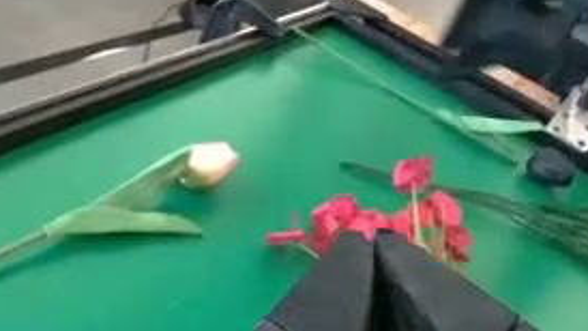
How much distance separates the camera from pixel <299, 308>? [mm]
78
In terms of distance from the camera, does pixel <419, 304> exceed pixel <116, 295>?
No
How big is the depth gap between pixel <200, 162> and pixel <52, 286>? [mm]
91
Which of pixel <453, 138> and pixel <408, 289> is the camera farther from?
pixel <453, 138>
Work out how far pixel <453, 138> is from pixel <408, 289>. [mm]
637
